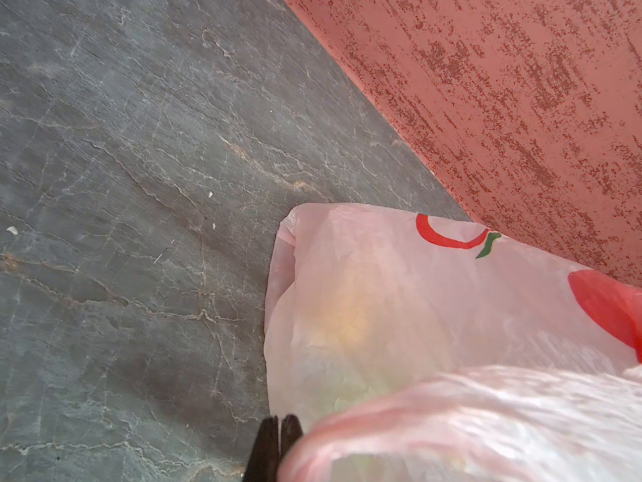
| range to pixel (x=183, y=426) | 8.3 inches. |
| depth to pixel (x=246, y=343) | 10.4 inches. |
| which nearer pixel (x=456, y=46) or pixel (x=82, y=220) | Pixel (x=82, y=220). |
